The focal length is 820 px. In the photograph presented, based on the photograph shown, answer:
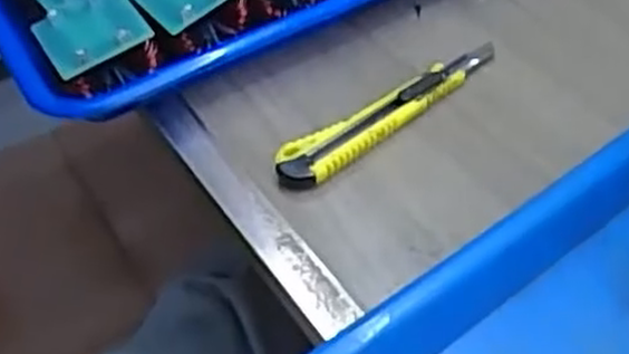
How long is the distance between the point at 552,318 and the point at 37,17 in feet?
0.943

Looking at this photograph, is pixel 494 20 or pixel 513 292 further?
pixel 494 20

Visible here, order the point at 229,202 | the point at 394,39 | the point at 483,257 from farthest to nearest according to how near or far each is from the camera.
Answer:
the point at 394,39, the point at 229,202, the point at 483,257

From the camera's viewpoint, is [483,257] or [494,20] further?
[494,20]

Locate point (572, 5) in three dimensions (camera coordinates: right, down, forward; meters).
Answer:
(0.160, -0.106, 0.484)

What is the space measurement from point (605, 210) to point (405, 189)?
9.4 centimetres

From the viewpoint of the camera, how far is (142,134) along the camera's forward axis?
1.571 metres

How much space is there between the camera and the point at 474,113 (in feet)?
1.392

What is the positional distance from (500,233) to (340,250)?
2.97 inches

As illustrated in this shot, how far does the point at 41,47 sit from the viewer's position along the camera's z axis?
42.2 centimetres

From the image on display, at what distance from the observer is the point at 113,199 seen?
1.629m

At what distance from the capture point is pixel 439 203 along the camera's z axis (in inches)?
15.08

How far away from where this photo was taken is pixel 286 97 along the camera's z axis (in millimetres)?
449

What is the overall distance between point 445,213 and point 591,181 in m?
0.069

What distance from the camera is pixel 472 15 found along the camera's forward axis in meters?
0.486

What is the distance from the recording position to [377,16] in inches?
19.07

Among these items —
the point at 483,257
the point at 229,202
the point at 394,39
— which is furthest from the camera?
the point at 394,39

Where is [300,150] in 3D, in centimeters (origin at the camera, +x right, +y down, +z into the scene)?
(-0.5, -1.3, 40.0)

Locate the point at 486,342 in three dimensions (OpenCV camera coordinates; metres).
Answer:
(0.070, 0.066, 0.328)

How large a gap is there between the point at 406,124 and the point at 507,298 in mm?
117

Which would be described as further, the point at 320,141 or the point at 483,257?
the point at 320,141

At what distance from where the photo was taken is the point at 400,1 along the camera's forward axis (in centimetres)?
49.0

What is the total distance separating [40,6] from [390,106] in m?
0.179
